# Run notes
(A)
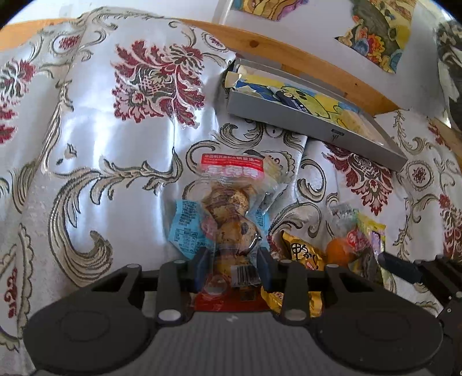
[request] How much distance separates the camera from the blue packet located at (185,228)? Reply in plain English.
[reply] The camera is separated from the blue packet located at (185,228) by 17.2 centimetres.
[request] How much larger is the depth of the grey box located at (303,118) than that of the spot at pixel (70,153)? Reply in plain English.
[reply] The grey box located at (303,118) is more remote from the camera than the spot at pixel (70,153) by 15.1 centimetres.
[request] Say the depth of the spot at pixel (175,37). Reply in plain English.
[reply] The z-distance from the camera to the spot at pixel (175,37) is 27.1 centimetres.
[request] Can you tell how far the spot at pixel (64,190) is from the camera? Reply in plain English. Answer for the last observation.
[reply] From where the picture was taken, the spot at pixel (64,190) is about 11.3 centimetres away.
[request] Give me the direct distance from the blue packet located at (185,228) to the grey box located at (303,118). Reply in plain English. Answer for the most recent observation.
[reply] The estimated distance from the grey box located at (303,118) to the blue packet located at (185,228) is 22.4 centimetres.
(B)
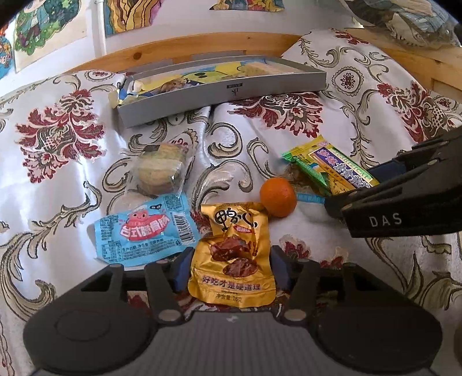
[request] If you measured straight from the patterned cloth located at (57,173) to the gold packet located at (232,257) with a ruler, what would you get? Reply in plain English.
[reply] Measured point to point, the patterned cloth located at (57,173) and the gold packet located at (232,257) are 22.1 centimetres apart.
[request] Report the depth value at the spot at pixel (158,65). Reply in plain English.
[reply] The spot at pixel (158,65) has a depth from the camera of 41.9 centimetres.
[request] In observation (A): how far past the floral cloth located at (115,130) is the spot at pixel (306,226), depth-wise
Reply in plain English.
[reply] From the camera, the spot at pixel (306,226) is more distant than the floral cloth located at (115,130) by 4.1 centimetres.
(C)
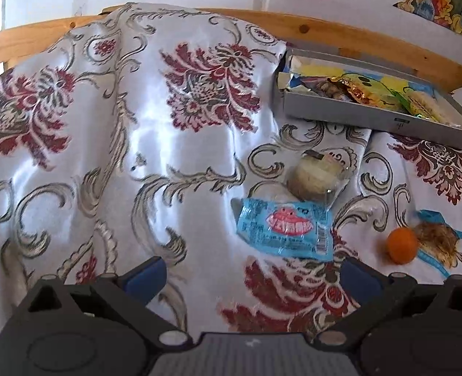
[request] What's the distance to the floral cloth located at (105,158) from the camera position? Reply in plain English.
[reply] The estimated depth of the floral cloth located at (105,158) from the camera is 24.1 centimetres.
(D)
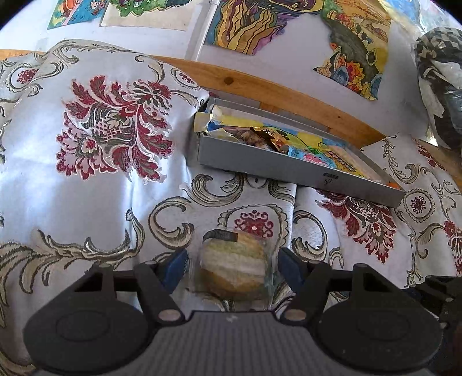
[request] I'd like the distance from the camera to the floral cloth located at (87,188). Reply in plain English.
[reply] The floral cloth located at (87,188) has a depth from the camera of 14.4 centimetres.
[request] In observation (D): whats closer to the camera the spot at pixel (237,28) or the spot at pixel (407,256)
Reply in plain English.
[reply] Looking at the spot at pixel (237,28) and the spot at pixel (407,256), the camera sits closer to the spot at pixel (407,256).
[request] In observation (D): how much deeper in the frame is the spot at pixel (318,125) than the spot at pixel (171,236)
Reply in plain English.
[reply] Seen from the camera, the spot at pixel (318,125) lies further off than the spot at pixel (171,236) by about 30.3 centimetres.
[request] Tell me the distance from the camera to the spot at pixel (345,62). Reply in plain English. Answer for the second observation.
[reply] In camera coordinates, the spot at pixel (345,62) has a depth of 31.9 centimetres.
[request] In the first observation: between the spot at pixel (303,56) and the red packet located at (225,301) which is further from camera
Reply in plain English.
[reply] Between the red packet located at (225,301) and the spot at pixel (303,56), the one that lies farther from the camera is the spot at pixel (303,56).
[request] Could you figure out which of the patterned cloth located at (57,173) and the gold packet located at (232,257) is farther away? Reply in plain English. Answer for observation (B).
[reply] Of the patterned cloth located at (57,173) and the gold packet located at (232,257), the more remote from the camera is the patterned cloth.
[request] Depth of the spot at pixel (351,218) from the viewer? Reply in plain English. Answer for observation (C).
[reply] The picture puts the spot at pixel (351,218) at a depth of 25.5 centimetres.
